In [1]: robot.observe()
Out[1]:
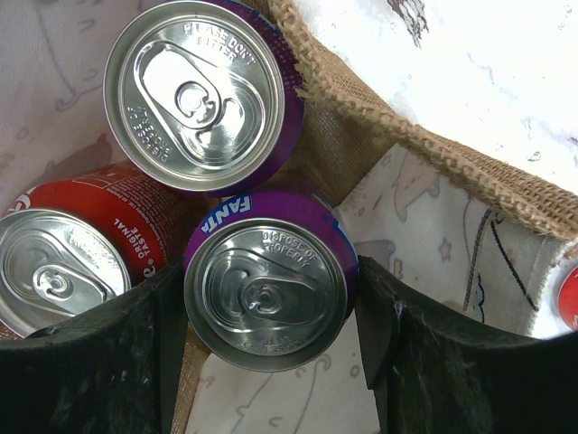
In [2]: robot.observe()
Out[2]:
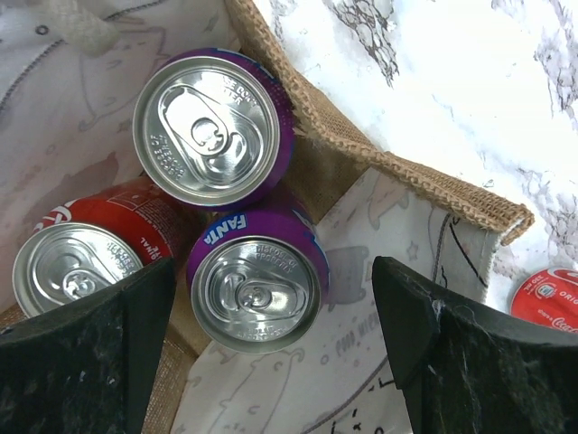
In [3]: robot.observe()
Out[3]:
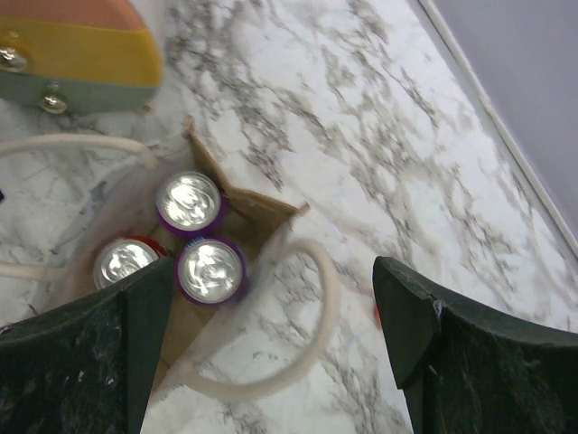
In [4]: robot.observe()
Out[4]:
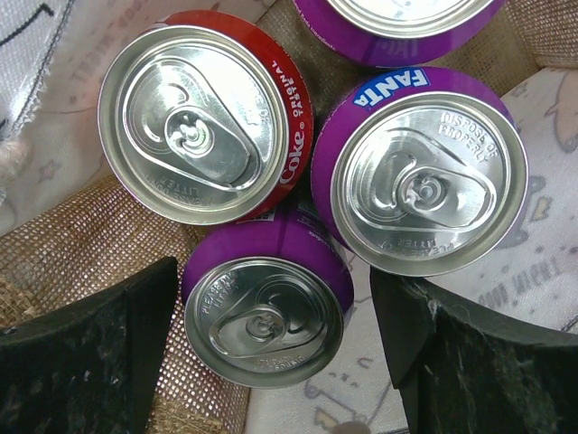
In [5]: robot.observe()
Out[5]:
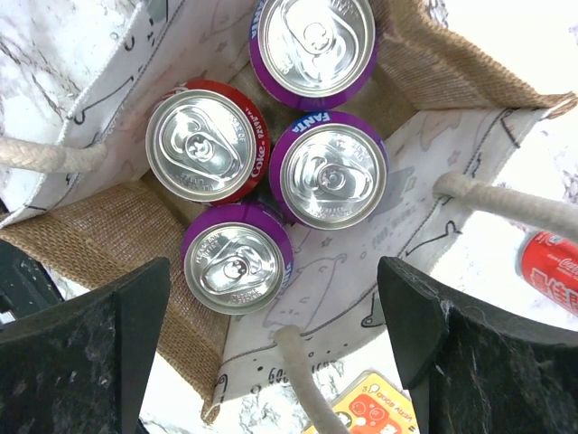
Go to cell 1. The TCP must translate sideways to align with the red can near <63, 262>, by 7cm left.
